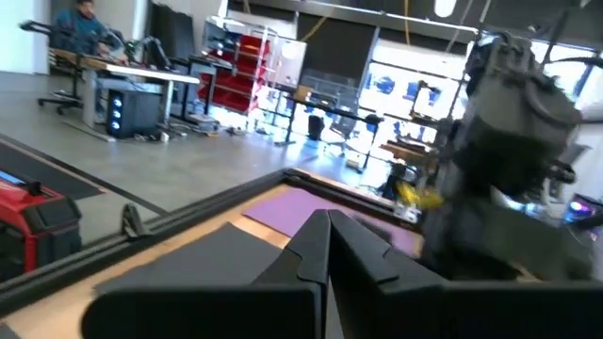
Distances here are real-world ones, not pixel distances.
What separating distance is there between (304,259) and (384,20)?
4584 mm

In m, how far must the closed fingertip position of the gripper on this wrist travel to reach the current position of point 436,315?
0.071

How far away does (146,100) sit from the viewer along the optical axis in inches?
133.67

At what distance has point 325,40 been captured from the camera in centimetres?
425.5

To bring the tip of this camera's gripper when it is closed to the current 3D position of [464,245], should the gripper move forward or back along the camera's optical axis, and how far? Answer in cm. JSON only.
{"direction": "forward", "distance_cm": 9.9}

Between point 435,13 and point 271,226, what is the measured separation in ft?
14.100

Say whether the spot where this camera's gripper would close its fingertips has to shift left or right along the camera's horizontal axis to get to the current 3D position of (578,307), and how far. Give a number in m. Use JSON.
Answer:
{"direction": "right", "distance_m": 0.023}

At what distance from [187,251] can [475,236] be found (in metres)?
0.349

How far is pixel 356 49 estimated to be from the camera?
416.0 centimetres

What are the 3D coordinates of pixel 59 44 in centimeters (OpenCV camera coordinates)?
(-250.4, -131.5, 310.3)

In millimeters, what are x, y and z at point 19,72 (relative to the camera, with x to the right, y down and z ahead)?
(-4024, -1412, 4283)

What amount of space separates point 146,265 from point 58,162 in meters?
2.728

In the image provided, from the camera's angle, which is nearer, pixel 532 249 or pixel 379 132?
pixel 532 249

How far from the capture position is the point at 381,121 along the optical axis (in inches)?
153.37

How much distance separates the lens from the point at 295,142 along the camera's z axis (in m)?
4.568

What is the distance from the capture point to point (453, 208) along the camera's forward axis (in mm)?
234

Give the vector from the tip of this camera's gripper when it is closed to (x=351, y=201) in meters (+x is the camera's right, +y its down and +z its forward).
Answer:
(0.105, 0.049, 0.622)

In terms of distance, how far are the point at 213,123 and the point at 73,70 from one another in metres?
1.887

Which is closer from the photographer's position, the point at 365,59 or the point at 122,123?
the point at 122,123

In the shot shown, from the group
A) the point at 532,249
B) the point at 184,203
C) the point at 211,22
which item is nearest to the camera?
the point at 532,249

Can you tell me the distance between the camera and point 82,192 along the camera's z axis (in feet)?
6.788

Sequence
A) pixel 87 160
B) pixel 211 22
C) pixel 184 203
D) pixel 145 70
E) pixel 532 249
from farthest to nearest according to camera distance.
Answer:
pixel 211 22
pixel 145 70
pixel 87 160
pixel 184 203
pixel 532 249

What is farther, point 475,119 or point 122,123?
point 122,123

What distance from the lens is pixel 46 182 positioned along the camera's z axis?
2.079 m

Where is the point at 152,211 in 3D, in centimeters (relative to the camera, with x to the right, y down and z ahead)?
(-103.1, 26.4, 206.9)

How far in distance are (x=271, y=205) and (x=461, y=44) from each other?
13.585 ft

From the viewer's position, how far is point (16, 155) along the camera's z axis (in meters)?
2.331
